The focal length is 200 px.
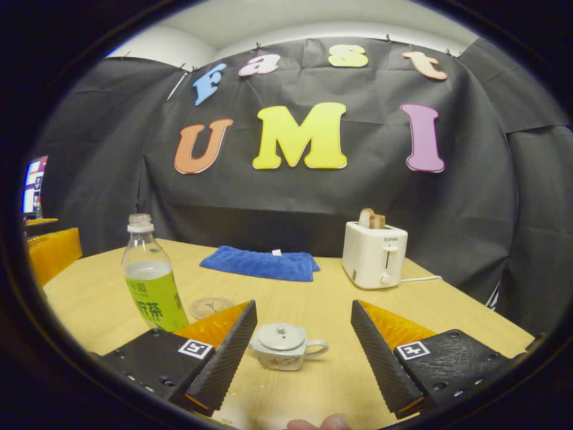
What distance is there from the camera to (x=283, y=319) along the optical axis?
0.290m

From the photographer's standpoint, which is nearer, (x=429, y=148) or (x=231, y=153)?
(x=429, y=148)

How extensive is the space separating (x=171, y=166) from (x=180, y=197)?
0.208 metres

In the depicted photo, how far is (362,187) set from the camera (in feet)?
1.970

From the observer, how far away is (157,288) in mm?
146

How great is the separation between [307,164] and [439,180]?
49.1 cm

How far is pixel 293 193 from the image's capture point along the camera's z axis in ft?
2.207

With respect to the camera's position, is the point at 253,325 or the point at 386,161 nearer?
the point at 253,325

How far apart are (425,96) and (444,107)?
99mm

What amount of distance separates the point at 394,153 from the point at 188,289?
76.1cm

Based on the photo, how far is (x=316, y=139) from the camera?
64.7 centimetres

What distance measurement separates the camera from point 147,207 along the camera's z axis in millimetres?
876

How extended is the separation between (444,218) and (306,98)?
2.510ft

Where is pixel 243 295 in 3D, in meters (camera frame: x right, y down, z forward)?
(-0.098, 0.198, 0.378)

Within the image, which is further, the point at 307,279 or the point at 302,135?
the point at 302,135

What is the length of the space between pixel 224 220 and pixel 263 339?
639mm

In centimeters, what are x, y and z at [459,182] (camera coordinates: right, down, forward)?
(62.1, -14.5, 46.7)

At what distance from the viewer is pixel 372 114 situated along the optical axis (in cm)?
57.6

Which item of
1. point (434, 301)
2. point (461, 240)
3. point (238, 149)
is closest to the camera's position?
point (434, 301)

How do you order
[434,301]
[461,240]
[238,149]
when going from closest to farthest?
[434,301] < [461,240] < [238,149]

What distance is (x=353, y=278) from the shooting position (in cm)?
44.5

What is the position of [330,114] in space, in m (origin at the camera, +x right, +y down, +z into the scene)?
(0.159, -0.444, 0.626)

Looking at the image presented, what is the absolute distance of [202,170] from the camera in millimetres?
773
